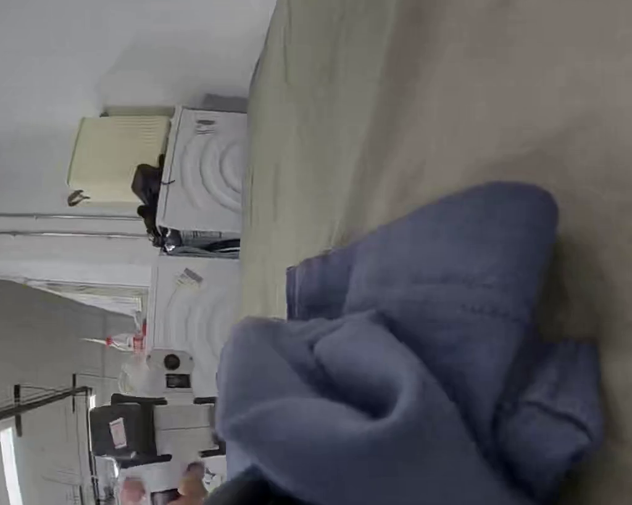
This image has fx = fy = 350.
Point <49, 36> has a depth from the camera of 95.3 centimeters.
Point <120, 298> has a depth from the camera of 290.5 centimeters.
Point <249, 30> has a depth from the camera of 113.3 centimeters.
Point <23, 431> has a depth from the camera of 434.6 centimeters.
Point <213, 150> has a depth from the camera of 136.1 centimeters.
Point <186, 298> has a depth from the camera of 118.4 centimeters.
